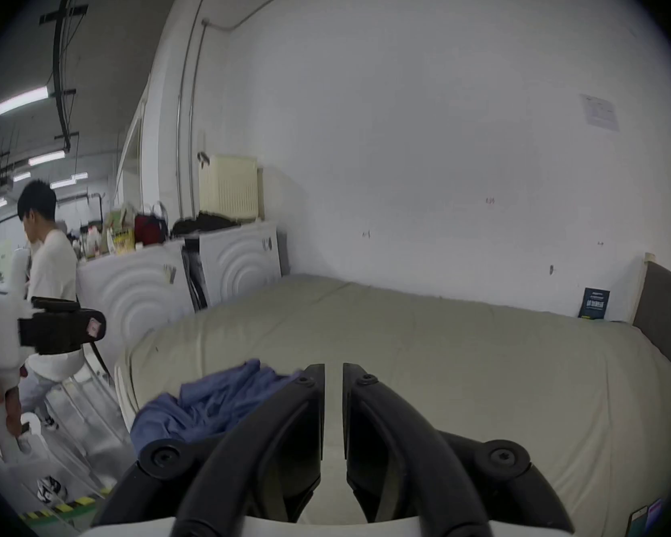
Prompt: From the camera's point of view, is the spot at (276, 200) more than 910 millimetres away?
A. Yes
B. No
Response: A

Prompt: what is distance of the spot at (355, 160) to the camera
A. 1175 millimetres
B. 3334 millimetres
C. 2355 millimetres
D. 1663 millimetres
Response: A

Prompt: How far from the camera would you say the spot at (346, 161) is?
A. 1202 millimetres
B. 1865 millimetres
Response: A

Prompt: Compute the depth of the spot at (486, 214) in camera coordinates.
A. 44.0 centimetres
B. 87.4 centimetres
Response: B

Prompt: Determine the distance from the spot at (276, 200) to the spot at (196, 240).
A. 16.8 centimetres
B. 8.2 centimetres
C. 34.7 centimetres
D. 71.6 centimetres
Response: D

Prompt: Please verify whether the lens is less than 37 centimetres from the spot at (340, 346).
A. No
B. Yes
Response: A

